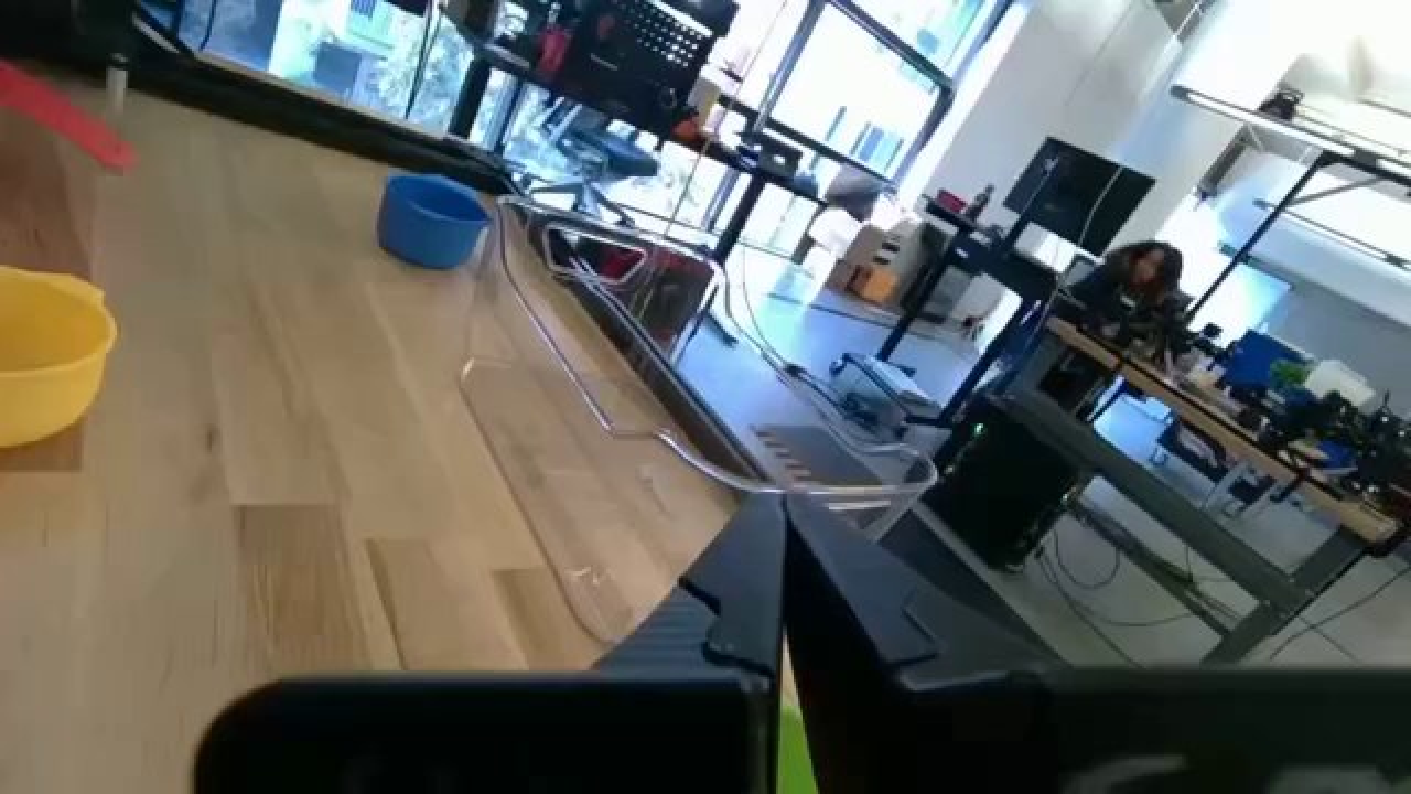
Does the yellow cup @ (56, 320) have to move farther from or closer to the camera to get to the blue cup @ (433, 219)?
Farther.
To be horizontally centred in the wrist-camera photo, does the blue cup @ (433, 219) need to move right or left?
Right.
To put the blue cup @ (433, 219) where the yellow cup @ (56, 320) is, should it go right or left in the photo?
Left.
